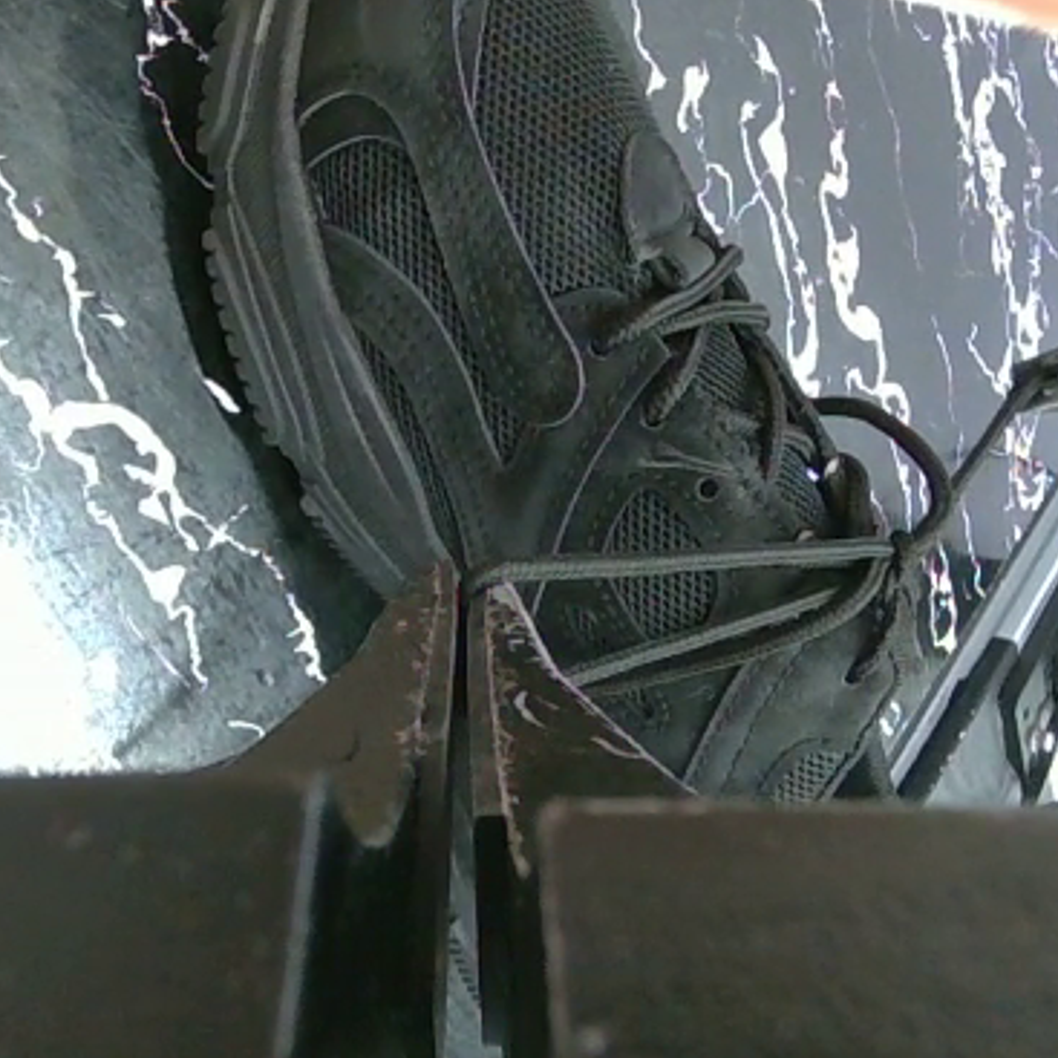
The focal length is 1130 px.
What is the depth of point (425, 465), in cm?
20.7
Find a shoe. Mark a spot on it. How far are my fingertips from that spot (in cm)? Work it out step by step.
Where the fingertips would meet: at (468, 600), depth ~ 14.9 cm
Shoe: at (514, 370), depth ~ 19.4 cm
Forward = object depth - fingertip depth = 19.4 - 14.9 = 4.5 cm
Right of the fingertips ~ 0.7 cm
Down from the fingertips ~ -3.4 cm
Total distance = sqrt(forward**2 + right**2 + down**2) = sqrt(4.5**2 + 0.7**2 + (-3.4)**2) = 5.7 cm
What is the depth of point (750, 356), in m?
0.210
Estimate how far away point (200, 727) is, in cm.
23.3
